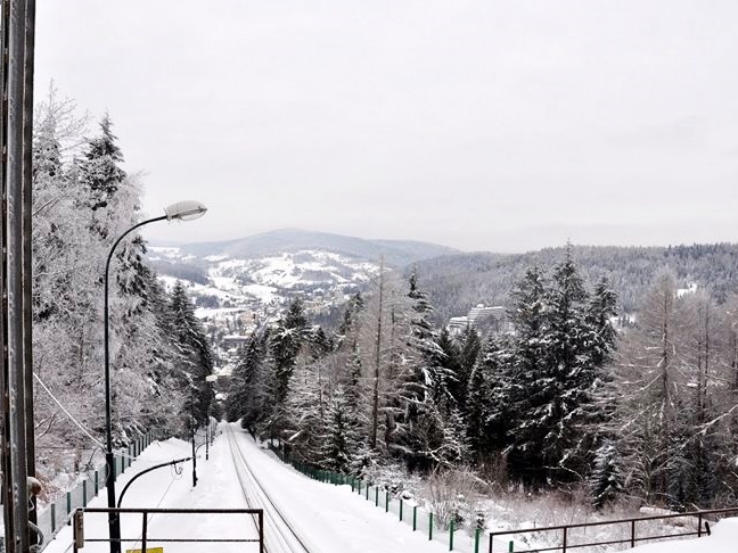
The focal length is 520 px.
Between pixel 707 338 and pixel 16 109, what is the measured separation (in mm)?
36016

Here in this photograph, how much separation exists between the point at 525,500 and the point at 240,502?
14871 millimetres

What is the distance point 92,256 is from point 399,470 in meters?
21.2

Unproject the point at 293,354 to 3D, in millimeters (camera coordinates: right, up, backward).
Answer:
(-8342, -8608, -57519)

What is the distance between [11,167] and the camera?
317 cm

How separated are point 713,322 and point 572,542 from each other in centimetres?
2309

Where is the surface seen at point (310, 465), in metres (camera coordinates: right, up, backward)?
(-4.64, -15.00, -41.18)

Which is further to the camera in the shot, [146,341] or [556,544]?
[146,341]

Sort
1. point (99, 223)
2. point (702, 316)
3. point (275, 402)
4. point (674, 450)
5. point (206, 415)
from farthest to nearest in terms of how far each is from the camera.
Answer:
point (206, 415), point (275, 402), point (702, 316), point (674, 450), point (99, 223)

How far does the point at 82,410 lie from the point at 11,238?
1893cm

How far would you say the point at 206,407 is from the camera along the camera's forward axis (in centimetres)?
7313

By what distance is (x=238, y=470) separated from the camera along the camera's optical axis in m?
40.4

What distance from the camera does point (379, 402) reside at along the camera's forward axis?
32.6 meters

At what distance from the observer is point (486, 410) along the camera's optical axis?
133 ft

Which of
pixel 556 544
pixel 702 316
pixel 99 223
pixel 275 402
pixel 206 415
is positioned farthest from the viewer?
pixel 206 415

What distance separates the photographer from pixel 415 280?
132 ft

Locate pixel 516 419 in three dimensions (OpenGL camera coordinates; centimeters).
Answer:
(1045, -1014, -3701)

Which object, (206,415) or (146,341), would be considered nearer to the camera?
(146,341)

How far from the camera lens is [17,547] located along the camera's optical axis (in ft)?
10.8

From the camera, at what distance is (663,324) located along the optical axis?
91.7ft

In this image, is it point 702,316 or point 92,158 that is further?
point 702,316

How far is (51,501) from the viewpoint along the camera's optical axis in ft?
58.7

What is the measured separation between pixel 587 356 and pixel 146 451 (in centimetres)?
3000
